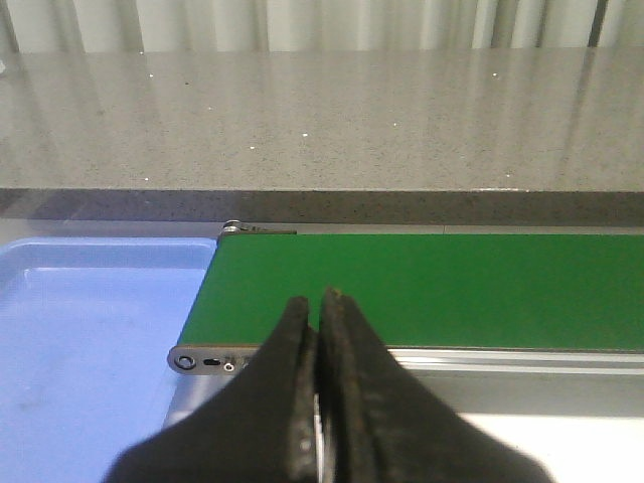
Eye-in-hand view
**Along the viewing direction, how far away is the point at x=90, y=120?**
approx. 725 mm

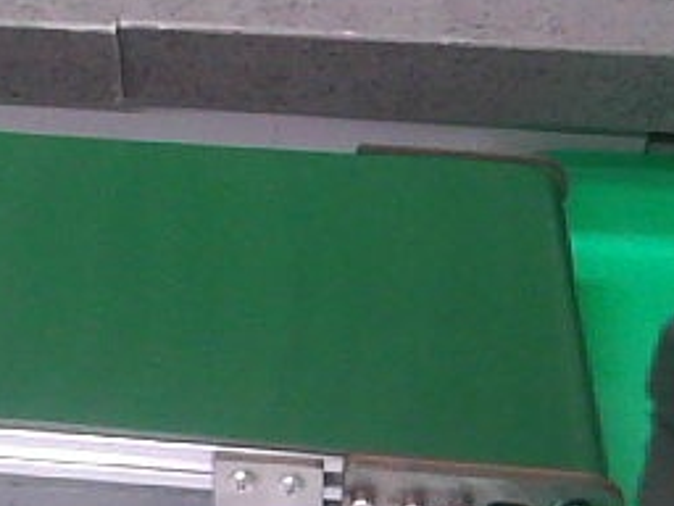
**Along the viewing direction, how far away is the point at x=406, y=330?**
approx. 434 mm

